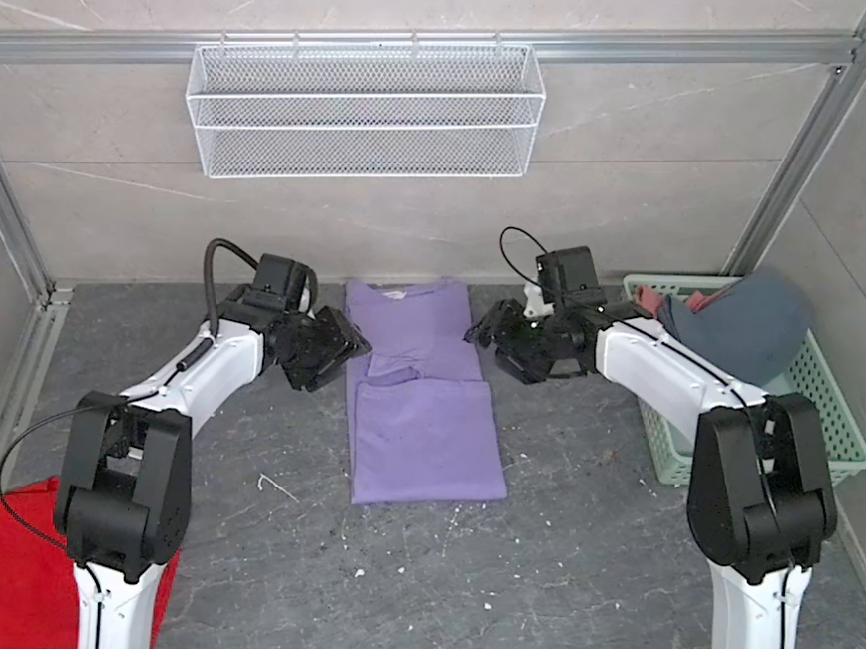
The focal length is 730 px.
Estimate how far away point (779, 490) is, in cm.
57.4
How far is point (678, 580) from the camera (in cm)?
90.8
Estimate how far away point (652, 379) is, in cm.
66.6
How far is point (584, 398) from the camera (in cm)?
108.6
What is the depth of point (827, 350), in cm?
103.8
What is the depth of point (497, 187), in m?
1.12
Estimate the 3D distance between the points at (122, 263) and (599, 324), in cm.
81.9
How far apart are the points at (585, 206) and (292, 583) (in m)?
0.72
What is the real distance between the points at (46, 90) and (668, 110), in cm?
86.2
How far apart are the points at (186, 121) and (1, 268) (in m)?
0.49
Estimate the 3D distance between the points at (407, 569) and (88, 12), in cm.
80.4
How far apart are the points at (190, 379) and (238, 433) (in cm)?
41.5
